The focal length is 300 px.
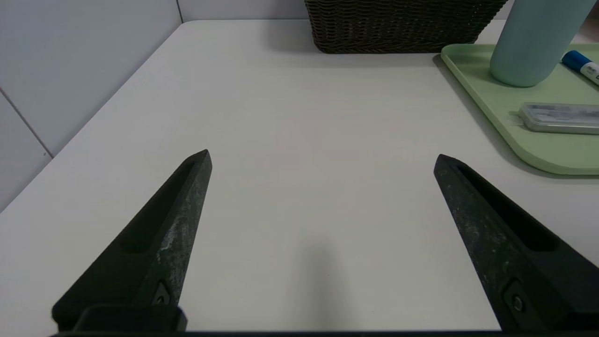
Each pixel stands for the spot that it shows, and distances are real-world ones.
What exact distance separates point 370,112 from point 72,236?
0.952 feet

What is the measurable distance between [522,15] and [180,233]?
405 mm

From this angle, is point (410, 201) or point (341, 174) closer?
point (410, 201)

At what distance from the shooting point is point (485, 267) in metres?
0.089

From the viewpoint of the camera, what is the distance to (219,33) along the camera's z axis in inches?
20.56

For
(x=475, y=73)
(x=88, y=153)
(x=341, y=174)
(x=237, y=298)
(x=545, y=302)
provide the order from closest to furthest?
(x=545, y=302), (x=237, y=298), (x=341, y=174), (x=88, y=153), (x=475, y=73)

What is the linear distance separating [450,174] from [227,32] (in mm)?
510

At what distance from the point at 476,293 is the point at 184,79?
1.273 ft

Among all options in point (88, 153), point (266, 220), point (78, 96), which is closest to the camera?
point (266, 220)

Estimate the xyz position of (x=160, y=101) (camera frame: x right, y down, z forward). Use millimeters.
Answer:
(-164, -82, 356)

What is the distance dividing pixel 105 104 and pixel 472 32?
490 millimetres

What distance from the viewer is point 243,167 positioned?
0.875 feet

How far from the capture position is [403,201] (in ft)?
0.771

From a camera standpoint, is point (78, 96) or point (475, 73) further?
point (475, 73)

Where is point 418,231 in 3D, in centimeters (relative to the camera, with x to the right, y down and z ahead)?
(8.5, 4.3, 21.4)

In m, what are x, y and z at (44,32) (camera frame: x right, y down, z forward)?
(-0.233, -0.127, 0.274)

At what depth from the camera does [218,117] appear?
32.8 centimetres

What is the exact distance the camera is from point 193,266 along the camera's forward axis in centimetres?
19.6

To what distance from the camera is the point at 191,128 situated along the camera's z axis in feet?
1.024

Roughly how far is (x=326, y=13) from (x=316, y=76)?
3.25 inches

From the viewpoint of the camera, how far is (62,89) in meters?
0.295

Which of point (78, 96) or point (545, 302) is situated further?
point (78, 96)

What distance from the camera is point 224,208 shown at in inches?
9.17
